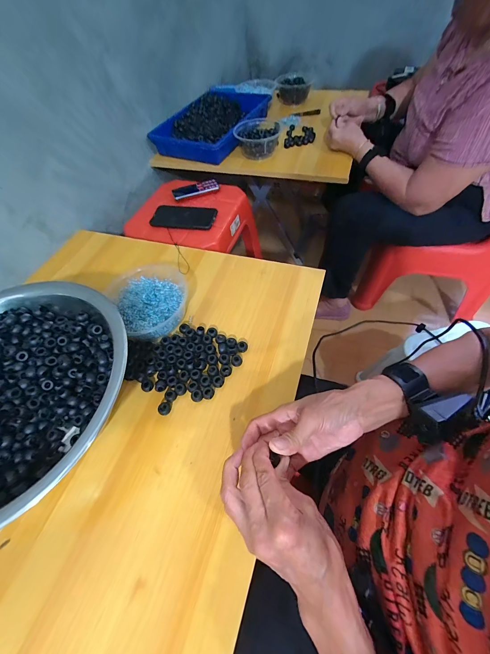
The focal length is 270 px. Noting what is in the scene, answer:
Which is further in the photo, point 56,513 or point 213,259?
point 213,259

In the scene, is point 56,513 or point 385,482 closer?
point 385,482

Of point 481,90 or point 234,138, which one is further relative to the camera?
point 234,138

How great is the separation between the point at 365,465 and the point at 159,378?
0.978 feet

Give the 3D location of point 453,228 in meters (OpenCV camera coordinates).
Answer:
(0.528, -0.249, 0.679)

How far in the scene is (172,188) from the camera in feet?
2.32

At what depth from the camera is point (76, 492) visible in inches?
14.31

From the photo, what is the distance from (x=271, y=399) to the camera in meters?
0.37

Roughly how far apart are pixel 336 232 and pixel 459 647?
0.79m

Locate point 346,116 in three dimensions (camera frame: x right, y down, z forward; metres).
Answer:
(0.252, -0.522, 0.666)

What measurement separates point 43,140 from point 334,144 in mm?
635

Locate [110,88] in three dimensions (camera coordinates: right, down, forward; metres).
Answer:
(-0.313, -0.553, 0.624)

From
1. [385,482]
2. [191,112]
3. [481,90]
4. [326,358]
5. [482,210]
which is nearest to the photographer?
[385,482]

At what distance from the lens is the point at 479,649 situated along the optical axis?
0.590ft

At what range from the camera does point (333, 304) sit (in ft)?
3.15

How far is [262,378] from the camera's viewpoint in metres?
0.40

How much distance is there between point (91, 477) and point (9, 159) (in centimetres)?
55.6

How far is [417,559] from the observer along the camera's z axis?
0.24m

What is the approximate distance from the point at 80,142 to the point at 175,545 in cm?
74.6

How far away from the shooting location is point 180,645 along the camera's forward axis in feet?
0.83

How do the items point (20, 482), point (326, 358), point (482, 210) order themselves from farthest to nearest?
point (326, 358)
point (482, 210)
point (20, 482)

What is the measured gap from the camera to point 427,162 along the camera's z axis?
0.56m

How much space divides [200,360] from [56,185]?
0.50 metres
